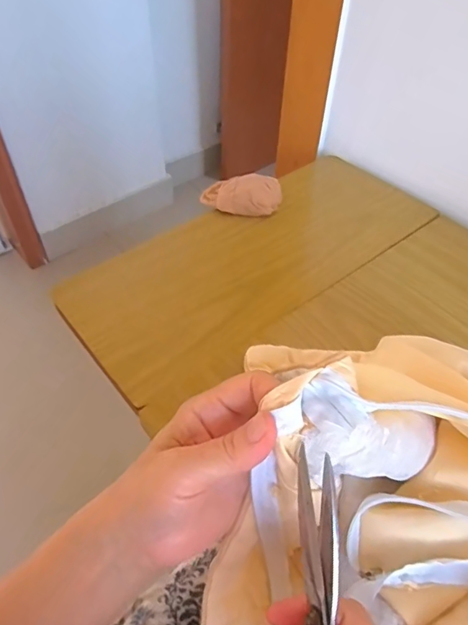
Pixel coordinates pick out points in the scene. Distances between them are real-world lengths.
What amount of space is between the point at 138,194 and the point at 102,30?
51.7 centimetres

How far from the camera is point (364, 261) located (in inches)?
19.88

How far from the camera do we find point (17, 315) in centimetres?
152.2

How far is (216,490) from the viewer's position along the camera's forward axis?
25.2 centimetres

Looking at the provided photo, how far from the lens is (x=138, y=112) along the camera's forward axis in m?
1.507

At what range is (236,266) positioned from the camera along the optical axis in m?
0.502

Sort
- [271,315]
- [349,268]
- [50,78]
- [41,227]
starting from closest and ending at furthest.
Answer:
[271,315] < [349,268] < [50,78] < [41,227]

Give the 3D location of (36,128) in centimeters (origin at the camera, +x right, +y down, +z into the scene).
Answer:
(-56.9, -53.0, 135.3)

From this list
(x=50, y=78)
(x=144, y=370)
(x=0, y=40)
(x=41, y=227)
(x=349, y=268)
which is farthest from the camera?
(x=41, y=227)

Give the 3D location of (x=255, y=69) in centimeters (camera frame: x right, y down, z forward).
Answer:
(7.2, -81.9, 158.3)

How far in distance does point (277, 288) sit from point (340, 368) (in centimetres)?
25.8

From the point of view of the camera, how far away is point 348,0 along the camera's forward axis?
1.774 feet

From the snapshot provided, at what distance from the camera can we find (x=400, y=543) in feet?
0.853

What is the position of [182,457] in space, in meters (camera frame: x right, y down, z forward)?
(-0.024, 0.068, 0.221)

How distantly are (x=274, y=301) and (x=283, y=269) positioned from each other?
49 mm

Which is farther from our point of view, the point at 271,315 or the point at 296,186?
the point at 296,186

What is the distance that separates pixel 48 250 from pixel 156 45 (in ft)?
2.354

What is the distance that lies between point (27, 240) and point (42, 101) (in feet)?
1.433

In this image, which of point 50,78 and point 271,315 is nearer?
point 271,315

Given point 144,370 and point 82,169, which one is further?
point 82,169

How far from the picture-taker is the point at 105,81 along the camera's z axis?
55.31 inches

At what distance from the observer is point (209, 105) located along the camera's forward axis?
1.743 meters

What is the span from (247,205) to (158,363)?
0.236 m
